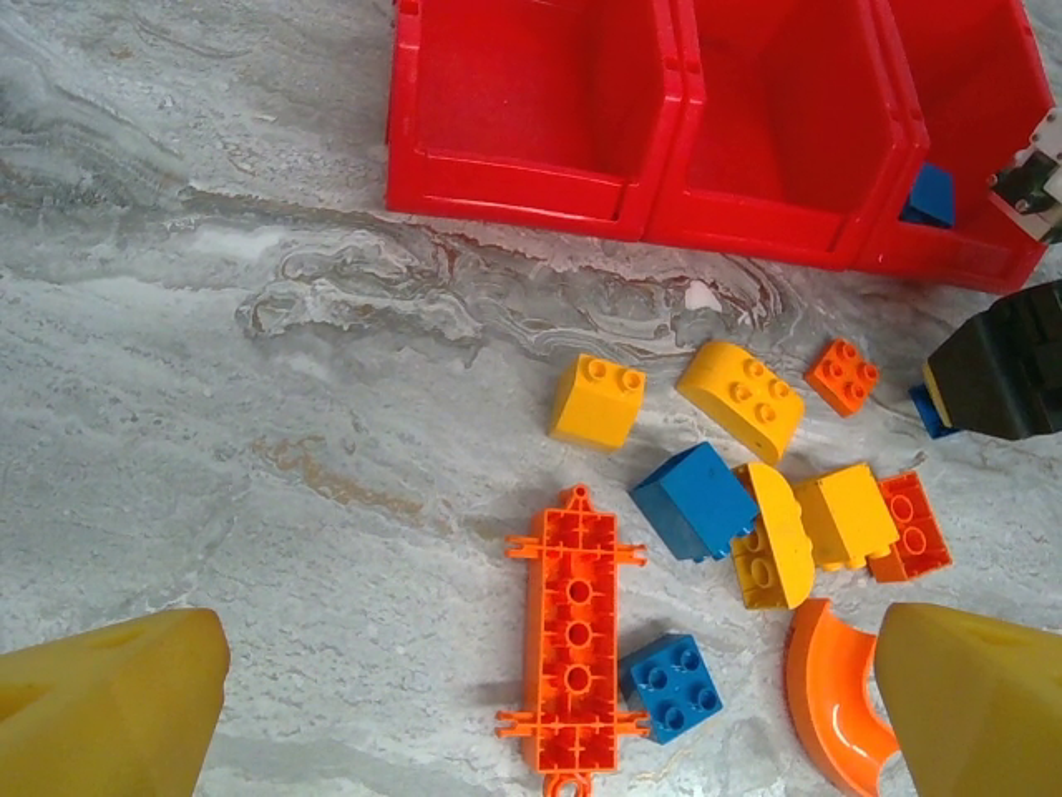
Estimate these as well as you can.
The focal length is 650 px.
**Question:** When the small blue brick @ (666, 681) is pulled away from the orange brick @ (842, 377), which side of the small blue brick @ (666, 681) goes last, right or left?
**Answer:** Right

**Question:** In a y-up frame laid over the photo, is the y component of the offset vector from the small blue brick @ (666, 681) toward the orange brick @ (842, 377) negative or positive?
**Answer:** Positive

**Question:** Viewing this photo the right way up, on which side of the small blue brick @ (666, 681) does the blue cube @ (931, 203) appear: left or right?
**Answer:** Right

